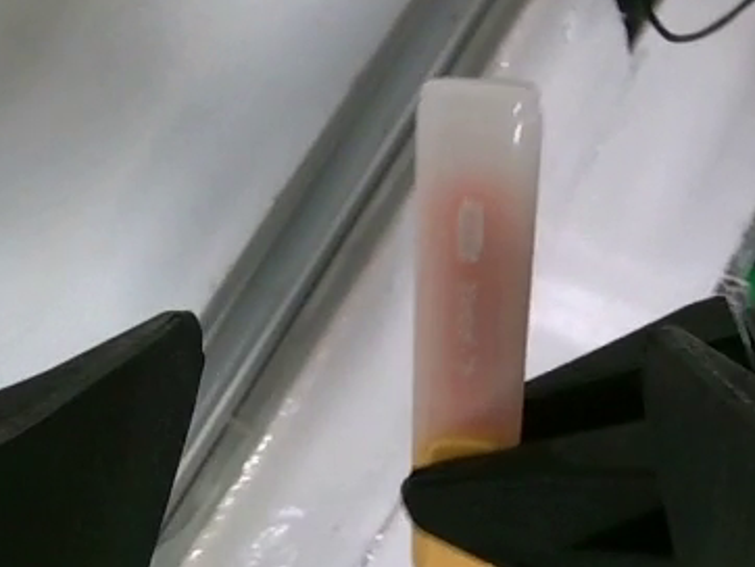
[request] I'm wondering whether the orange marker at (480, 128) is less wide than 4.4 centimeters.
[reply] yes
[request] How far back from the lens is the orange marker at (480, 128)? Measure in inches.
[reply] 5.9 inches
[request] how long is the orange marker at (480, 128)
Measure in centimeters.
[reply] 7.7 centimeters
